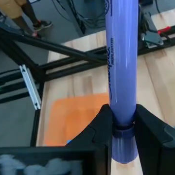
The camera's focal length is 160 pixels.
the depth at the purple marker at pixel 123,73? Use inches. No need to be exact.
~3 in

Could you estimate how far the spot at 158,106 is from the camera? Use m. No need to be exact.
~0.40 m

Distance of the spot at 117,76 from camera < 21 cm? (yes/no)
yes

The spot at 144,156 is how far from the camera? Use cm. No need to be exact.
~8 cm

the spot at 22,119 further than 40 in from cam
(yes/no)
yes

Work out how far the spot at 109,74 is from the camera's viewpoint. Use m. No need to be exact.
~0.09 m

